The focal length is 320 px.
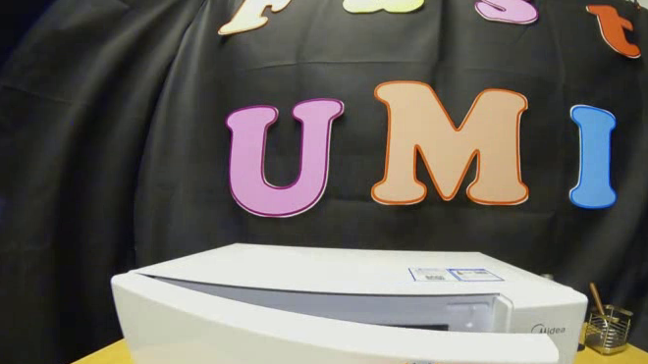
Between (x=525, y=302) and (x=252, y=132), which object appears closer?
(x=525, y=302)

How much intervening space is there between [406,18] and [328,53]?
0.759 feet

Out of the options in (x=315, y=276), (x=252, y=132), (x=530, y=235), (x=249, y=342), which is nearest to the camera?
(x=249, y=342)

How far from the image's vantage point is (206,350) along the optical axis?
0.500 feet

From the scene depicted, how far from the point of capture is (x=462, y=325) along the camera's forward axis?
0.20m

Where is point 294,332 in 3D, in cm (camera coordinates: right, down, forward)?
(-2.0, 8.6, 14.6)

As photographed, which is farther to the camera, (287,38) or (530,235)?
(287,38)

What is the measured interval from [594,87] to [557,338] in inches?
30.23

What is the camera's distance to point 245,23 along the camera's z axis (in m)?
0.87

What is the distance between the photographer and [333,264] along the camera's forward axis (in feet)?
1.08

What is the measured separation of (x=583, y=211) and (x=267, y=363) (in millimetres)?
734

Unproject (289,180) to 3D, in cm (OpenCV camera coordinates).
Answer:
(-8.1, -0.7, 72.3)

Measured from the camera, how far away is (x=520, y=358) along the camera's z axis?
104 mm

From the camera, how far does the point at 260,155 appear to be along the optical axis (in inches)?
29.55

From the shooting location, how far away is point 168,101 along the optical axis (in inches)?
33.89

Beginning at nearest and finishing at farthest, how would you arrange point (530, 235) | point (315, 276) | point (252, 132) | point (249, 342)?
point (249, 342) < point (315, 276) < point (530, 235) < point (252, 132)

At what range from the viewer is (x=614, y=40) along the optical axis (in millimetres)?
532

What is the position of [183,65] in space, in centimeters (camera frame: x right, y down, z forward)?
(-48.4, -43.5, 88.7)

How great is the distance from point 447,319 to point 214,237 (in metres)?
0.67

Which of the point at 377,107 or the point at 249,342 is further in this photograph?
the point at 377,107

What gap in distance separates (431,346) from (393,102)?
2.047 ft

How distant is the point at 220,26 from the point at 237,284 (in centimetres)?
99.6

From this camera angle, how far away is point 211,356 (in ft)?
0.49
